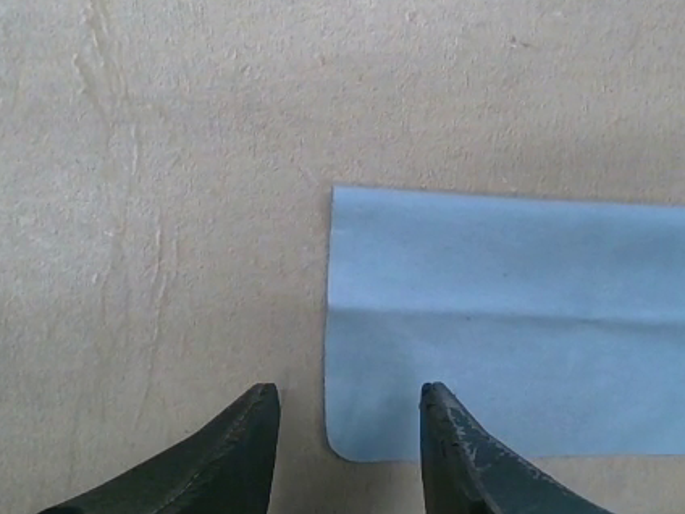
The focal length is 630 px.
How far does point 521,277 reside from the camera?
16.0cm

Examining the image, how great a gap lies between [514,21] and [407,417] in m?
0.103

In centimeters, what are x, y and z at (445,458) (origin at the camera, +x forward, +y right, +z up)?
(9.7, 1.6, -3.2)

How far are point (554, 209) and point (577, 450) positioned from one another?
0.065 metres

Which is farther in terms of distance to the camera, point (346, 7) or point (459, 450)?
point (346, 7)

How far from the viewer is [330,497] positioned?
0.520 feet

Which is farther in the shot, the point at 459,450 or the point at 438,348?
the point at 438,348

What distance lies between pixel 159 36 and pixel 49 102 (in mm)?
29

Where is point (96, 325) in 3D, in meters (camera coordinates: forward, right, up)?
(0.152, -0.058, -0.016)

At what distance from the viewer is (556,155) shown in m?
0.160

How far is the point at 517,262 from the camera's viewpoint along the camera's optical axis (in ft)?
0.523

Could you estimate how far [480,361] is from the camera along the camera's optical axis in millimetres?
160

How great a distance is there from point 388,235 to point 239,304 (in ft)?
0.132

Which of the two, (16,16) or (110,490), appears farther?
(16,16)

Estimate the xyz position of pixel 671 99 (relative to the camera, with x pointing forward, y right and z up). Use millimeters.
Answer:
(162, 87, 41)

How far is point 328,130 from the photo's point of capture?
0.506 ft

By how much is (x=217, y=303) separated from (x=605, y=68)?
0.114 m

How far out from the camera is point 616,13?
0.522ft

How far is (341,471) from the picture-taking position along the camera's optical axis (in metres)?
0.159

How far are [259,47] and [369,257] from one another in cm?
5.6

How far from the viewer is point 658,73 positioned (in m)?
0.161
